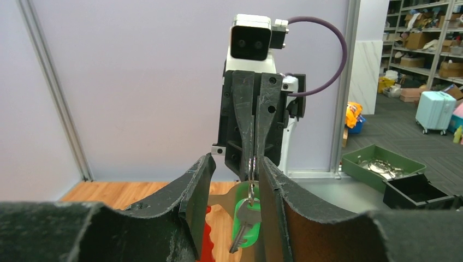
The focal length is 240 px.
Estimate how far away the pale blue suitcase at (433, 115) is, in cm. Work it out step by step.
True size ≈ 51.5 cm
Edge pixels: (430, 129), (440, 91)
Apparent size = √((440 − 430)² + (129 − 91)²) = 39 px
Distance from the camera = focal length × true size / apparent size = 240 × 51.5 / 39 = 316.9 cm
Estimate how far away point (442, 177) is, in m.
2.203
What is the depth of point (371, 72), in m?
3.668
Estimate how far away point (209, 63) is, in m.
0.792
